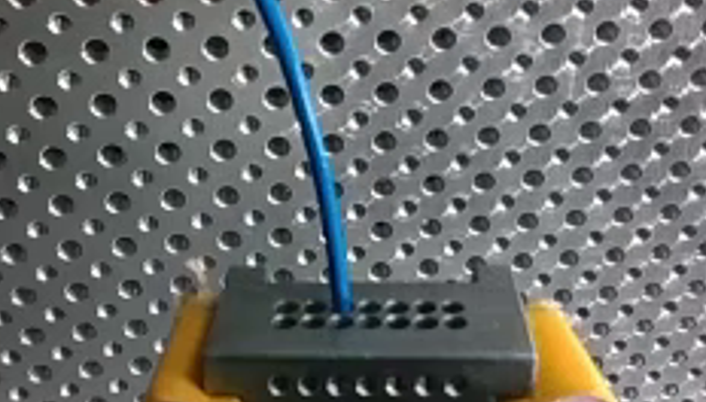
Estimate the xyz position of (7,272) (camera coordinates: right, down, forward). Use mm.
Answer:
(-132, 27, 352)

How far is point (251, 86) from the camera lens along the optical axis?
32.5cm

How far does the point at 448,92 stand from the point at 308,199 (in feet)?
0.22

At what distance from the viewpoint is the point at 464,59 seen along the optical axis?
33.1cm

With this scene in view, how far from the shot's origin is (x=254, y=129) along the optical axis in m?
0.34

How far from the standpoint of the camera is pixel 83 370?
38.4 cm

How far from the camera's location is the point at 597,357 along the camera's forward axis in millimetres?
418

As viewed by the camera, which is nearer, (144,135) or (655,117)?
(144,135)

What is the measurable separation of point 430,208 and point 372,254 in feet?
0.10

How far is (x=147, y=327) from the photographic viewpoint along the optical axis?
37.5cm

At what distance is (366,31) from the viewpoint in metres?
0.32

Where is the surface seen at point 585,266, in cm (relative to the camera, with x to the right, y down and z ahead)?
(9.9, 2.8, 38.8)

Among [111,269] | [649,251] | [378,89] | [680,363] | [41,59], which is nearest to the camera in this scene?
[41,59]

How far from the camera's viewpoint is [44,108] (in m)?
0.32

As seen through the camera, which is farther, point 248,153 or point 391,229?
point 391,229

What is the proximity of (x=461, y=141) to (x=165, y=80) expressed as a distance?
0.11 metres

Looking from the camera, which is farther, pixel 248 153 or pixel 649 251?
pixel 649 251

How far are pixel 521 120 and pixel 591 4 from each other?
0.160 ft

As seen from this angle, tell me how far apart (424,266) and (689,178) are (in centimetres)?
11.3

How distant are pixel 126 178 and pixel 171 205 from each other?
21 mm

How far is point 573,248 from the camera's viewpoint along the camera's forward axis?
38.2 centimetres

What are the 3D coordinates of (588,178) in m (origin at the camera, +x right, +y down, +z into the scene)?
(0.094, -0.009, 0.366)

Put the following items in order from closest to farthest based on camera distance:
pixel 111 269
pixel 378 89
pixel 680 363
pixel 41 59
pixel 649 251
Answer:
pixel 41 59
pixel 378 89
pixel 111 269
pixel 649 251
pixel 680 363
